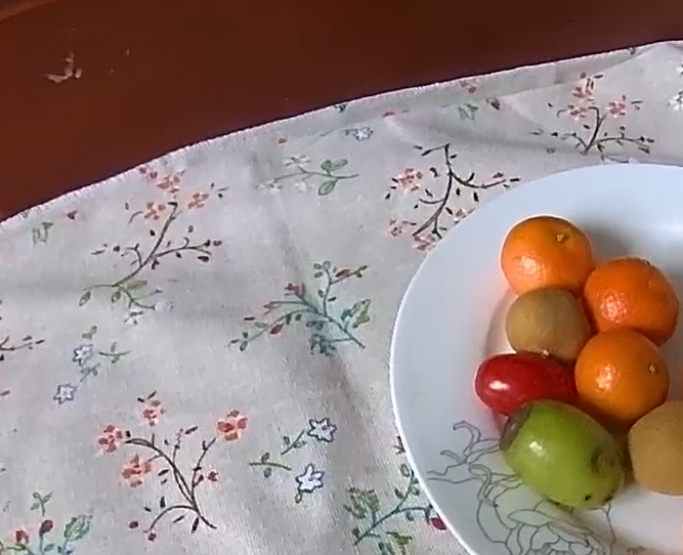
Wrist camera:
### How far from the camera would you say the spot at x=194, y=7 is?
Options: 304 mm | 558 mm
304 mm

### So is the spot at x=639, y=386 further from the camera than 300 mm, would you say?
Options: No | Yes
No

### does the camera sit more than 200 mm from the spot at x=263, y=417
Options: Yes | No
Yes

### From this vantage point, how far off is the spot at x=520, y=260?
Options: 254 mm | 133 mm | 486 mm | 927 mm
254 mm

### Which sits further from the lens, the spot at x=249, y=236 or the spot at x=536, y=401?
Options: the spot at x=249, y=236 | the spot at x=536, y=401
the spot at x=249, y=236

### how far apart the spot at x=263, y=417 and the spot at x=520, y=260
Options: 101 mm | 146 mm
101 mm

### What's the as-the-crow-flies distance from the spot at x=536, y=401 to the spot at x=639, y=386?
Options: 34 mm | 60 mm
34 mm

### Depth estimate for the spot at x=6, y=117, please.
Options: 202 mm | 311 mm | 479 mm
311 mm

